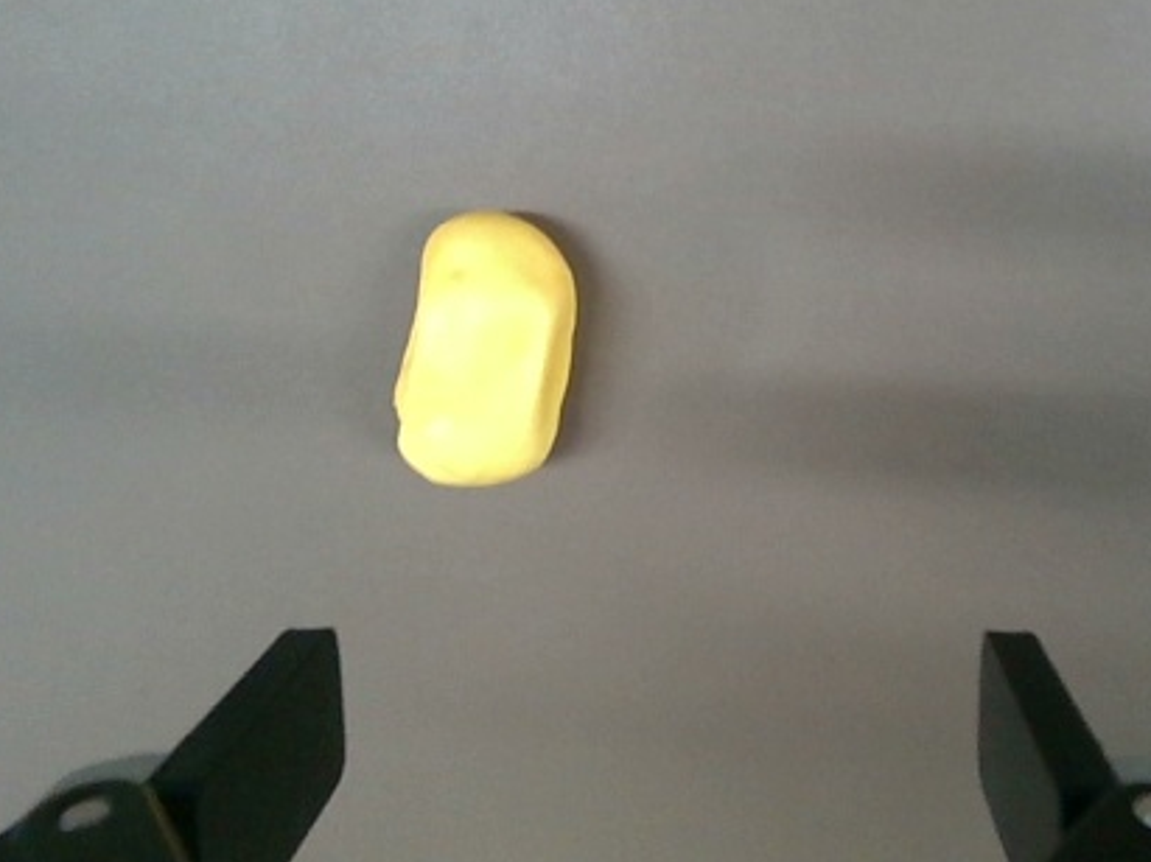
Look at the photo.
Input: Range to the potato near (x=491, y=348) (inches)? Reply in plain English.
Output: Seen from the camera, the potato near (x=491, y=348) lies at a depth of 13.4 in.
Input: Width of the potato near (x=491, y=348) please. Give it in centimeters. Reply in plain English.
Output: A grasp on the potato near (x=491, y=348) requires a jaw opening of about 5.2 cm.
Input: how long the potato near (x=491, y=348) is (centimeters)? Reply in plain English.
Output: The object referred to as the potato near (x=491, y=348) is roughly 8.9 cm long.
